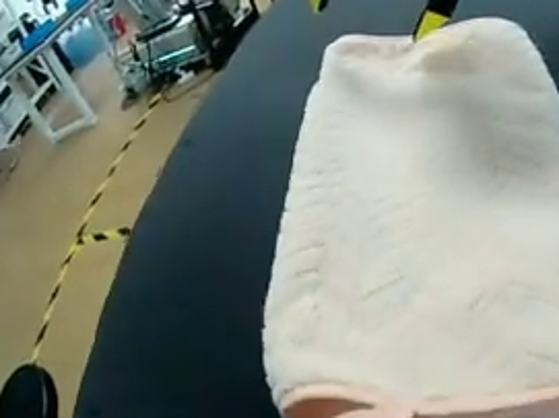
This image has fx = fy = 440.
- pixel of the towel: <458, 225>
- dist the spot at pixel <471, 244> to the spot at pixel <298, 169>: 12.2 cm.
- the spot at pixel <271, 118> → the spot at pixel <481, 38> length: 20.2 cm.
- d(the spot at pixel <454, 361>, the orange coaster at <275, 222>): Can't see any orange coaster.
